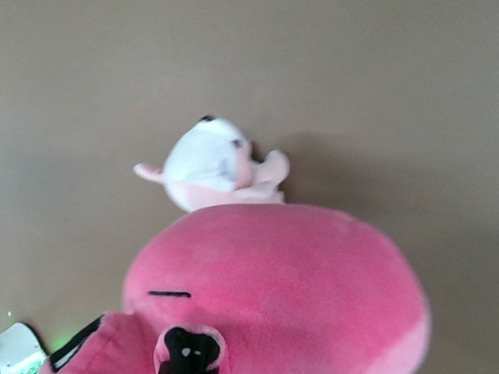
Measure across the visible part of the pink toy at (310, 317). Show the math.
Physical size: about 14.3 cm
Opposite edges: (104, 315), (429, 319)
Apparent size = sqrt((429 - 104)^2 + (319 - 315)^2) = 325 px
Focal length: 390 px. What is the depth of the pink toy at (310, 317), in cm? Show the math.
Distance from the camera = focal length * physical size / apparent size = 390 * 14.3 / 325 = 17.2 cm
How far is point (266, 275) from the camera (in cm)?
17.4
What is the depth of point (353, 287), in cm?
17.4
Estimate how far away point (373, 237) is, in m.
0.195
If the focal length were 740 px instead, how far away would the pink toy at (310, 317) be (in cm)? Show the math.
Distance from the camera = focal length * physical size / apparent size = 740 * 14.3 / 325 = 32.6 cm
